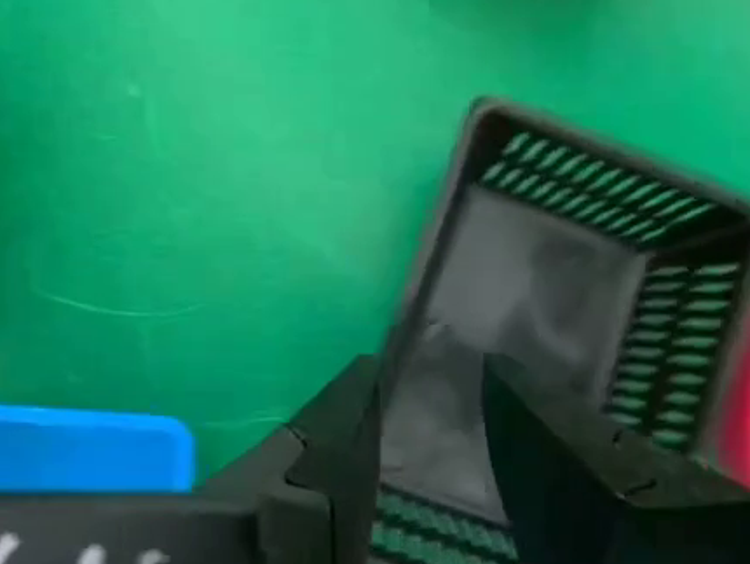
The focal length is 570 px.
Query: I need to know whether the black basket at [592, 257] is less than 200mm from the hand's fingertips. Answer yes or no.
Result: yes
